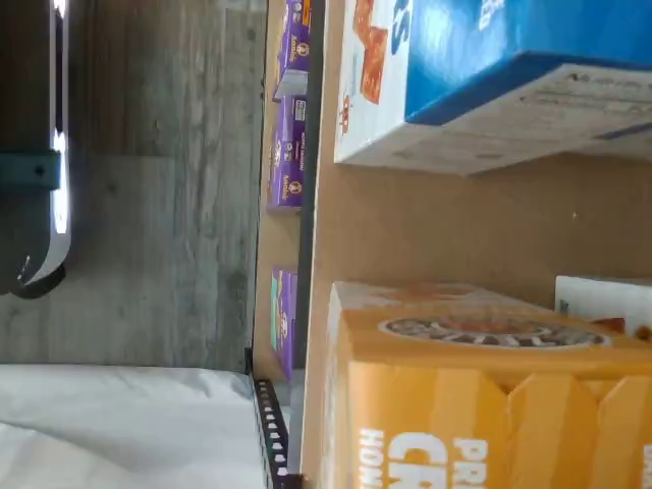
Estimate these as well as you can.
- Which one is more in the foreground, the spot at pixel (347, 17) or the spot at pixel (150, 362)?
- the spot at pixel (347, 17)
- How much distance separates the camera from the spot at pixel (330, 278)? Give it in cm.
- approximately 32.6 cm
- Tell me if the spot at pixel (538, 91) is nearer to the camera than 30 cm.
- yes
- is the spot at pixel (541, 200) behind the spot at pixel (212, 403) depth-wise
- no
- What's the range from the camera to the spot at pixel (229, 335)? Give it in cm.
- approximately 104.0 cm
